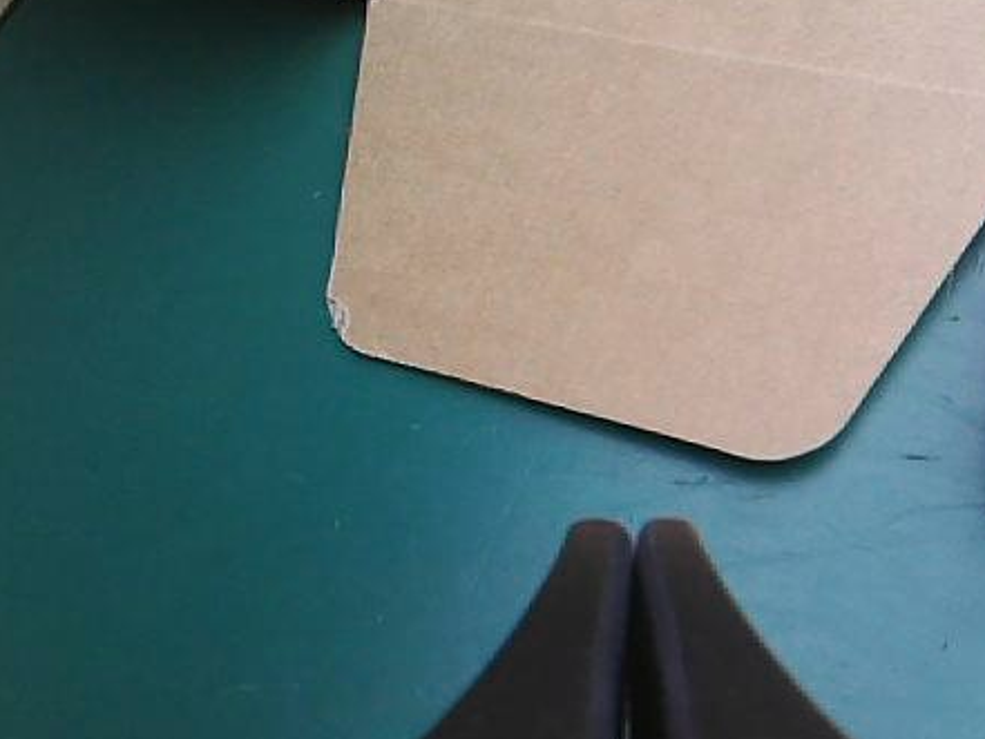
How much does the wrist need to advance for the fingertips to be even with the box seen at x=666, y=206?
15.3 cm
